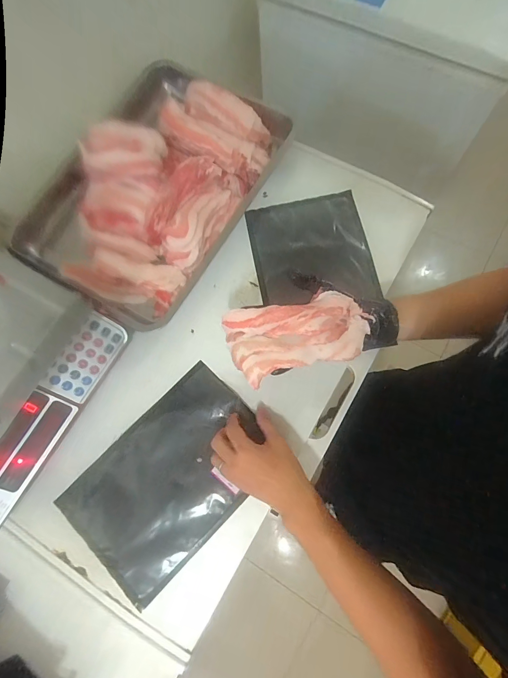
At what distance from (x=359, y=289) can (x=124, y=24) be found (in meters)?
1.188

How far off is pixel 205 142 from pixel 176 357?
37.7 centimetres

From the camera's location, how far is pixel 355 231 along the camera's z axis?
60.0cm

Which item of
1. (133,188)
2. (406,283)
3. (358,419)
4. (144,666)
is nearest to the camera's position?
(144,666)

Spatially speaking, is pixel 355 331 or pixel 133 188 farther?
pixel 133 188

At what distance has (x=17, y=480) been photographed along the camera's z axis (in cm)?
47.2

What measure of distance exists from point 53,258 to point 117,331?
21.3 centimetres

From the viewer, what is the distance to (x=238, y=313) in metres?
0.465

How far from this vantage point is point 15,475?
0.470m

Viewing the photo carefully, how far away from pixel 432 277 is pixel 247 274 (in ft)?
5.105

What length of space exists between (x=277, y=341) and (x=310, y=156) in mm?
404

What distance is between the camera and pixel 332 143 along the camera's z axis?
3.654 feet

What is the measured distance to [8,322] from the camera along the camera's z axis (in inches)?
18.38

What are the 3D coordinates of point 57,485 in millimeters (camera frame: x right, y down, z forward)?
(-297, 221, 499)

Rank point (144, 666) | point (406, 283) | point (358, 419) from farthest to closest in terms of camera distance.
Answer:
point (406, 283) → point (358, 419) → point (144, 666)

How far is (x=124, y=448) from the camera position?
514 mm

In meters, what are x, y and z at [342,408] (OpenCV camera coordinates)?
(0.148, 0.116, 0.545)

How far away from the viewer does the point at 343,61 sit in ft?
2.721

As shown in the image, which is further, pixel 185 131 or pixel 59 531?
pixel 185 131

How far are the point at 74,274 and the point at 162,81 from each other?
0.436 meters

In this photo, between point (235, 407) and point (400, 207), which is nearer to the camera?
point (235, 407)

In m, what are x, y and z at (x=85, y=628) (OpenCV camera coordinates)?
(-0.232, 0.399, 0.450)

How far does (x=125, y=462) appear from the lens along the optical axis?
1.662 feet
